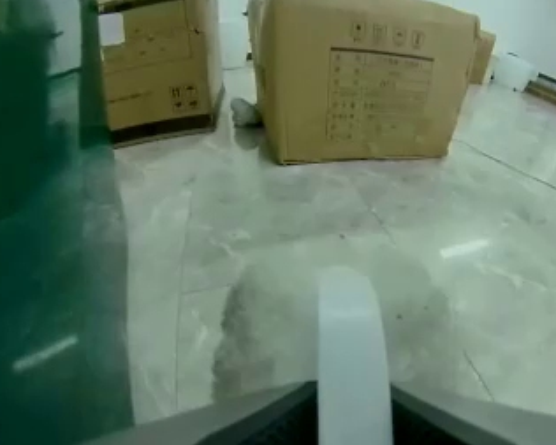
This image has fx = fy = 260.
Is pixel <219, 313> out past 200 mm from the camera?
Yes
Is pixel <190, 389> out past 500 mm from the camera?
No
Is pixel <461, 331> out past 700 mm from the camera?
No
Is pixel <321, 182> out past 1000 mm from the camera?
No
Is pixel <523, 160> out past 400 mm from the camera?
Yes
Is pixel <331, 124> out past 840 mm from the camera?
No
